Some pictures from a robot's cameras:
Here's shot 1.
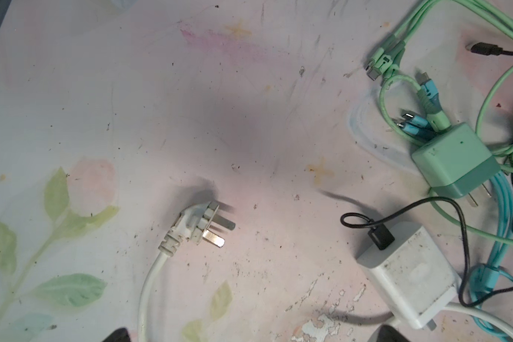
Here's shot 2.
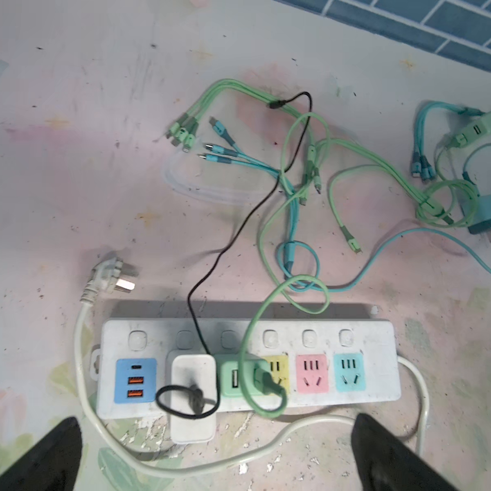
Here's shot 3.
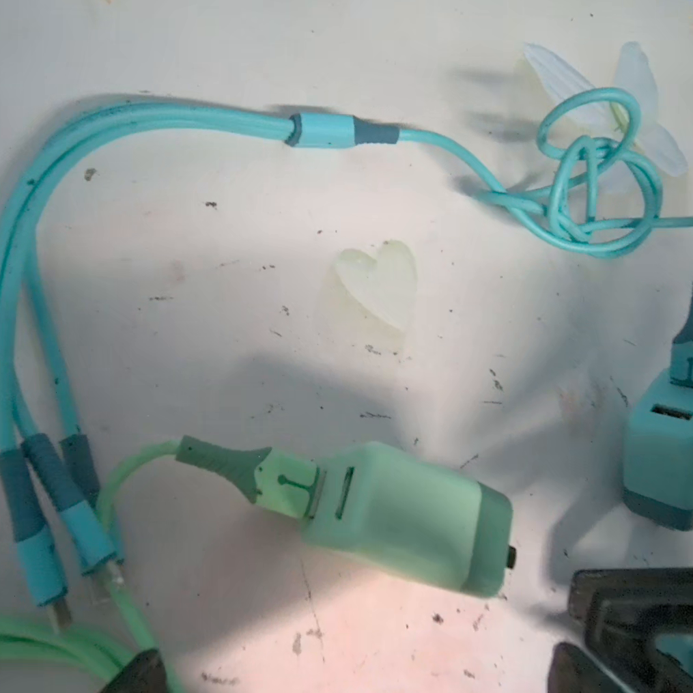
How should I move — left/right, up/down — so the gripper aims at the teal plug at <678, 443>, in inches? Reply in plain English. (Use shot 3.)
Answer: Centering the claw on the teal plug at <678, 443> means moving it 4.7in to the right and 0.0in up.
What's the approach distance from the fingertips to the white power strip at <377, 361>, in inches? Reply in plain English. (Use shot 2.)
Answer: The white power strip at <377, 361> lies ahead of the gripper tips, along the gripper axis, by 6.1in.
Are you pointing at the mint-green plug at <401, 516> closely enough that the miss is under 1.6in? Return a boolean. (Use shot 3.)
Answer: true
